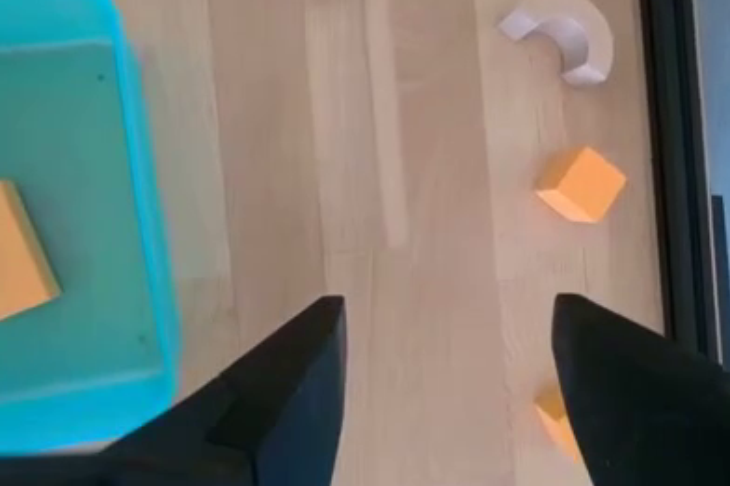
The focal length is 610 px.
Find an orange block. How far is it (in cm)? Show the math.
Position in the image: (581, 185)
Opposite edges: (549, 162), (609, 206)
Apparent size = √((609 − 549)² + (206 − 162)²) = 74 px
Physical size ≈ 4.0 cm
Depth = focal length × physical size / apparent size = 610 × 4.0 / 74 = 33.0 cm
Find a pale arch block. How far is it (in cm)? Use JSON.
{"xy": [567, 36], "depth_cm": 32.5}
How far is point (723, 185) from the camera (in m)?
1.254
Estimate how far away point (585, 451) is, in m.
0.091
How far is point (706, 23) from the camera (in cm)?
123.7
